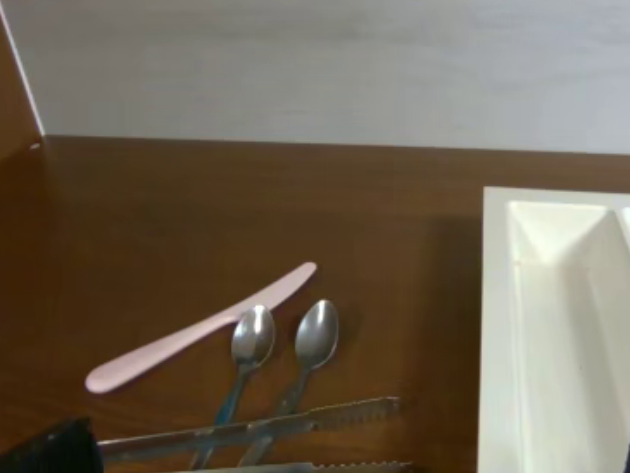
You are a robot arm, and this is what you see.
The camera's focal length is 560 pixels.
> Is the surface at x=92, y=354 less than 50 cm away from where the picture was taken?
Yes
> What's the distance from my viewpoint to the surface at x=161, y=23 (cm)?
62.1
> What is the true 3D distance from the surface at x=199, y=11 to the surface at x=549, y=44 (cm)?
35.7
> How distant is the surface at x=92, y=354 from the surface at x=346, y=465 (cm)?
18.9
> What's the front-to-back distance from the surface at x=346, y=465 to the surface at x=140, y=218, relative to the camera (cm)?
24.9
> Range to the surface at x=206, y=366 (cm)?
35.4
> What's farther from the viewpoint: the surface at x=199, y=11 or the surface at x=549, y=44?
surface at x=199, y=11
